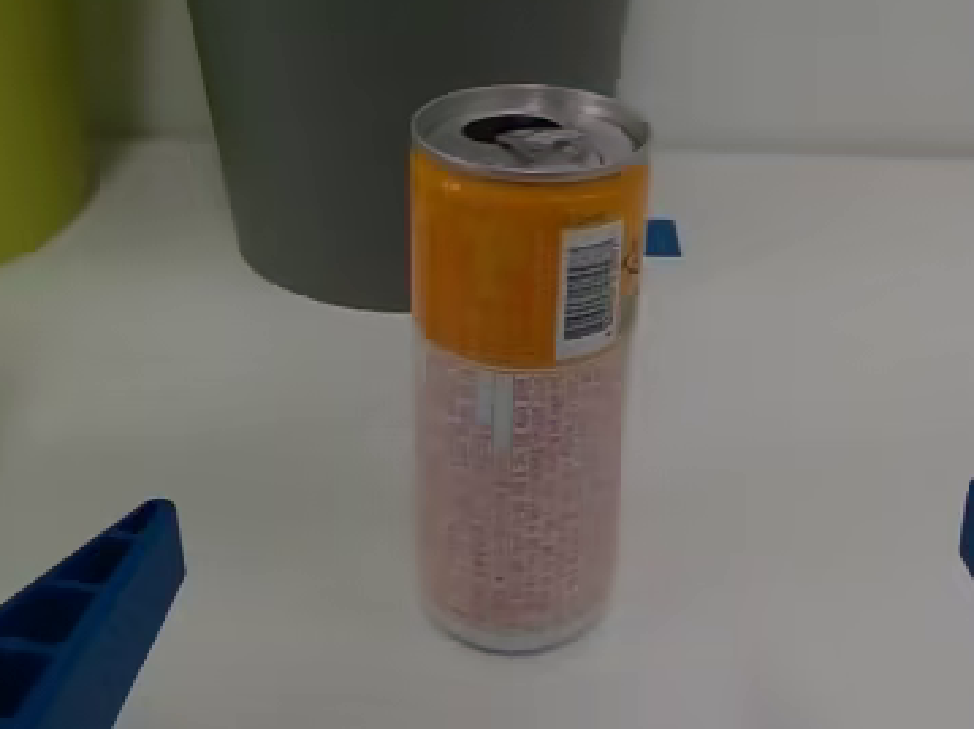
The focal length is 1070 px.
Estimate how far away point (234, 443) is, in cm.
33.3
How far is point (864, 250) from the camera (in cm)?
48.1
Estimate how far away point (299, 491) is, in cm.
31.6
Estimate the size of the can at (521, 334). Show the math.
Real size ≈ 13.8 cm
Edge pixels: (507, 648), (533, 85)
Size in pixels = √((533 - 507)² + (648 - 85)²) = 564 px
